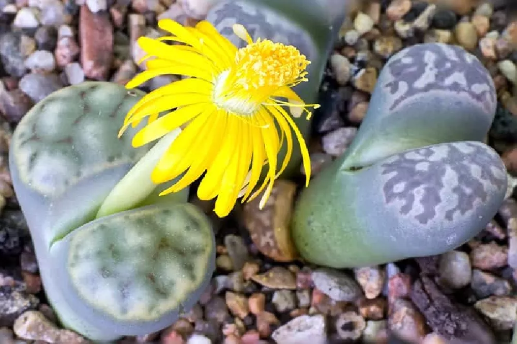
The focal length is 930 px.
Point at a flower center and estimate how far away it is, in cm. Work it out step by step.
Pixel: (258, 76)
Edges: (214, 102), (299, 52)
Size in pixels = √((299 - 214)² + (102 - 52)²) = 99 px
Physical size ≈ 1.1 cm
Distance from the camera = focal length · physical size / size in pixels = 930 · 1.1 / 99 = 10.3 cm
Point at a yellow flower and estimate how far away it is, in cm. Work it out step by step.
Pixel: (219, 111)
Edges: (173, 21), (261, 205)
Size in pixels = √((261 - 173)² + (205 - 21)²) = 204 px
Physical size ≈ 2.3 cm
Distance from the camera = focal length · physical size / size in pixels = 930 · 2.3 / 204 = 10.5 cm
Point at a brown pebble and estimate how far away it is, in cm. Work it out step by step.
Pixel: (95, 43)
Edges: (87, 6), (98, 79)
Size in pixels = √((98 - 87)² + (79 - 6)²) = 74 px
Physical size ≈ 1.1 cm
Distance from the camera = focal length · physical size / size in pixels = 930 · 1.1 / 74 = 13.8 cm
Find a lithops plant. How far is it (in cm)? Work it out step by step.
Pixel: (106, 216)
Edges: (52, 94), (156, 329)
Size in pixels = √((156 - 52)² + (329 - 94)²) = 257 px
Physical size ≈ 3.2 cm
Distance from the camera = focal length · physical size / size in pixels = 930 · 3.2 / 257 = 11.6 cm
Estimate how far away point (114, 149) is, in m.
0.12
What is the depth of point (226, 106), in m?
0.10
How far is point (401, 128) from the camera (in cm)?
12.3
